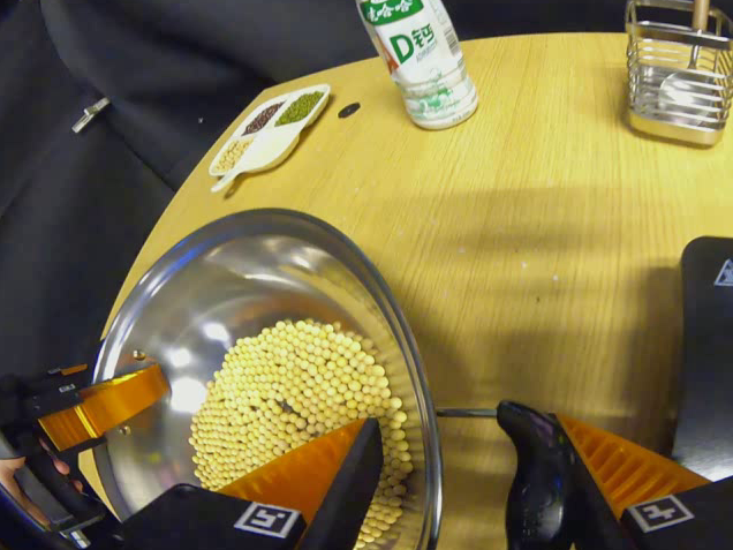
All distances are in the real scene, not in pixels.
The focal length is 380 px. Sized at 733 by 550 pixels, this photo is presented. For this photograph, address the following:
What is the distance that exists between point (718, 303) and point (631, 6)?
0.902ft

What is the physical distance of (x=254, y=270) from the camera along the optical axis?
0.230m

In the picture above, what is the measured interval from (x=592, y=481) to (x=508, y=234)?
17.3cm

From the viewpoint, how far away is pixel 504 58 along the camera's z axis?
33.6 centimetres

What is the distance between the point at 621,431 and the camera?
127 mm

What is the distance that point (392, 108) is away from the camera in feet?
1.194

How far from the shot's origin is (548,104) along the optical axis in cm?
26.4

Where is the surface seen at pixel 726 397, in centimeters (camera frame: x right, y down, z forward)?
(12.0, 5.2, 7.6)

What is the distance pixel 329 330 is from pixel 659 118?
27.4 centimetres

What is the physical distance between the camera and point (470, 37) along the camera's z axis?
472 millimetres

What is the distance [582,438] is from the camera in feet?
0.329

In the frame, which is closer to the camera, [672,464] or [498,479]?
[672,464]

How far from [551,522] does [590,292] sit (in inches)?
5.45

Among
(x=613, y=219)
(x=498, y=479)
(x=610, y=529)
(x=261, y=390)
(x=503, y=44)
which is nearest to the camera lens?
(x=610, y=529)

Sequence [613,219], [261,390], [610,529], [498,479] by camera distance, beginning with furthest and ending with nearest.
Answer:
[261,390] → [613,219] → [498,479] → [610,529]

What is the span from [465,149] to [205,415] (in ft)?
0.999

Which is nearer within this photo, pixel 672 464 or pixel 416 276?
pixel 672 464

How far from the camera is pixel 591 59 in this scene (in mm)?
275

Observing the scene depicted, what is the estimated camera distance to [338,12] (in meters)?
0.463

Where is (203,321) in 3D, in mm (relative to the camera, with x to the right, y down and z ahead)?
(-121, 38, 252)

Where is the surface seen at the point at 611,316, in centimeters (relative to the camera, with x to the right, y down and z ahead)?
(12.3, 2.6, 15.9)

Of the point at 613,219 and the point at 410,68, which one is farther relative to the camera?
the point at 410,68

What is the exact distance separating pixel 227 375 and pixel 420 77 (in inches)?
11.53
